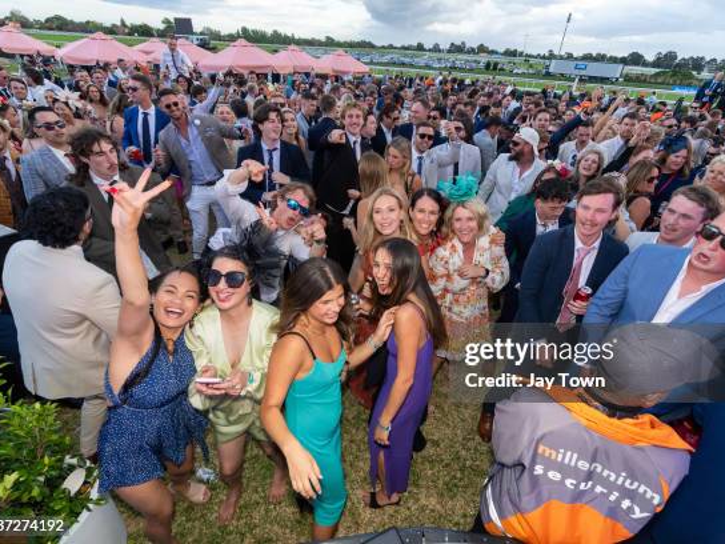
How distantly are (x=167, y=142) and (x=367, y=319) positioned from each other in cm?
422

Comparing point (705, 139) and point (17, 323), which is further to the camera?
point (705, 139)

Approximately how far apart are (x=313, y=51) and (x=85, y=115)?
160 ft

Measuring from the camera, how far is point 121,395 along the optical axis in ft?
7.25

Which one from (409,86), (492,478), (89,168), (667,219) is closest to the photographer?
(492,478)

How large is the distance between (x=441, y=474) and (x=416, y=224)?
221 centimetres

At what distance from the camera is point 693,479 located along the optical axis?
175 cm

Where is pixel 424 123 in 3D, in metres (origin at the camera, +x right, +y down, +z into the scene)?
(0.97, -2.31, 6.25)

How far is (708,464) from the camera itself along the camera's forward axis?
1699 millimetres

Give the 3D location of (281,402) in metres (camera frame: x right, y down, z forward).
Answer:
(-0.41, 0.67, 2.10)

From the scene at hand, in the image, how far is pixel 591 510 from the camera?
4.82ft

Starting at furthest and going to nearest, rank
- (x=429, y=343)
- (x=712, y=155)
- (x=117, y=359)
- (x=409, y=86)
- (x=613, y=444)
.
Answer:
(x=409, y=86) > (x=712, y=155) > (x=429, y=343) > (x=117, y=359) > (x=613, y=444)

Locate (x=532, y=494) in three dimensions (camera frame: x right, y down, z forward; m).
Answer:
(0.64, 0.84, 1.51)

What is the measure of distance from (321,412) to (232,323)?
2.62ft

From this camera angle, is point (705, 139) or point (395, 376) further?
point (705, 139)

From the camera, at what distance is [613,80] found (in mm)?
52097

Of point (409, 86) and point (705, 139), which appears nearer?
point (705, 139)

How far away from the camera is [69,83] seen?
17.0m

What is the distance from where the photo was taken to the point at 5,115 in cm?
691

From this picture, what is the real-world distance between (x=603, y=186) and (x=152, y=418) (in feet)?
10.9

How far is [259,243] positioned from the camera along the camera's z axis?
2.71 m

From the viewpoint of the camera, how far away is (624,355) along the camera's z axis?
2189mm

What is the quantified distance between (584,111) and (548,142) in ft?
30.0
